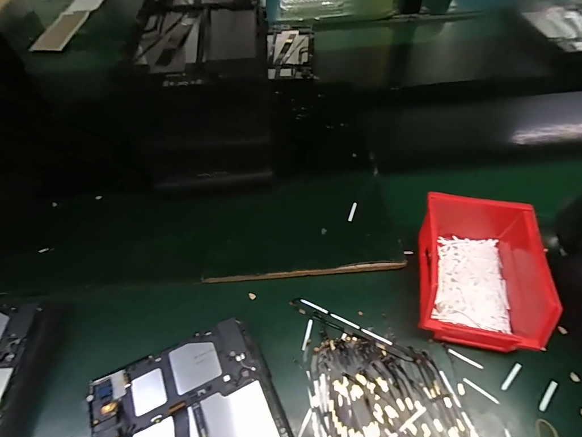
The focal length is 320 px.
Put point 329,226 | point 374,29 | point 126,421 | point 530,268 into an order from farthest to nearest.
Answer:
point 374,29 > point 329,226 > point 530,268 > point 126,421

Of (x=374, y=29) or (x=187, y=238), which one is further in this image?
(x=374, y=29)

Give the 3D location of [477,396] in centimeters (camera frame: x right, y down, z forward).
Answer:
(17.3, 16.6, 29.9)

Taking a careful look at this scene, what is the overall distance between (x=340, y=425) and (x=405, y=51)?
927 mm

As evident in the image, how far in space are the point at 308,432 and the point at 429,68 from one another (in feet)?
3.122

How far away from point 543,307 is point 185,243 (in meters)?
0.383

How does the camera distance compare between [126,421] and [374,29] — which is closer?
[126,421]

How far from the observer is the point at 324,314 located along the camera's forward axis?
1.149 feet

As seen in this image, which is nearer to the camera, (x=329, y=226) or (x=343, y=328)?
(x=343, y=328)

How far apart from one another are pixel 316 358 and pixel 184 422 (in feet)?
0.429

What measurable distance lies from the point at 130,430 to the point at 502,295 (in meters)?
0.381

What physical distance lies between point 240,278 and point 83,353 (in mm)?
175

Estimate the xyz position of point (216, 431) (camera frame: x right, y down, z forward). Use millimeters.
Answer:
(-84, 240, 363)

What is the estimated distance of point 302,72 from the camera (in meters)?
0.629

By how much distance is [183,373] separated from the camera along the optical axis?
29.9 cm

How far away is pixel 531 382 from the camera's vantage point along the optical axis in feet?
0.999

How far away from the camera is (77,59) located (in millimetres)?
862

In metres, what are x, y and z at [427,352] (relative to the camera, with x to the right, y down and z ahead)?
(0.137, 0.135, 0.323)

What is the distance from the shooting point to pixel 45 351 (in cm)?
32.8

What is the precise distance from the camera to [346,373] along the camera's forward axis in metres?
0.311

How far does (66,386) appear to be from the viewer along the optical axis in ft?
1.002

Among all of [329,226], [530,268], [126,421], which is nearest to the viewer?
[126,421]

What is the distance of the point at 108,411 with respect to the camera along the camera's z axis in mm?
286
